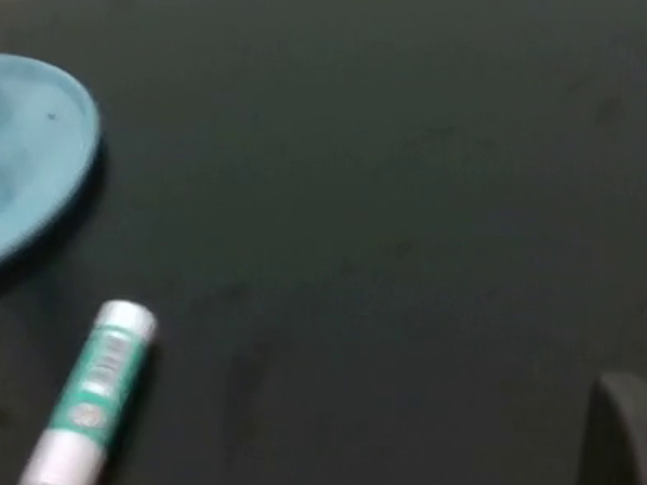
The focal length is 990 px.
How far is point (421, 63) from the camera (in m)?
0.48
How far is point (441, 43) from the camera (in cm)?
48.7
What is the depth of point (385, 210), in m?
0.41
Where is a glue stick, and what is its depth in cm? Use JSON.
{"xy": [58, 480], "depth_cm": 31.3}
